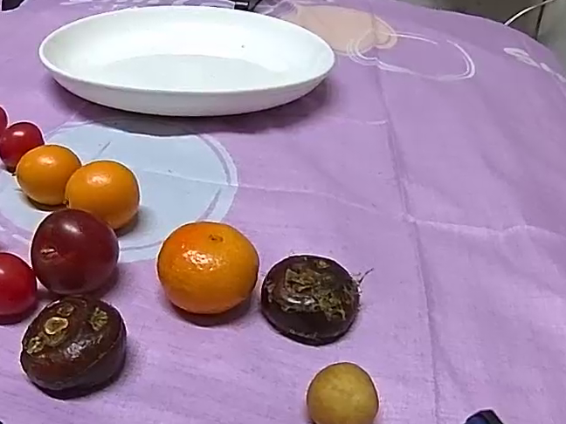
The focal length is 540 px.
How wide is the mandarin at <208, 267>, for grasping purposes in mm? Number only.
44
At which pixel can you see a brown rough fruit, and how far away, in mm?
<72, 343>, 194 millimeters
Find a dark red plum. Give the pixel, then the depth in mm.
<72, 249>, 223 millimeters
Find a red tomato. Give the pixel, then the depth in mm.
<3, 284>, 218 millimeters
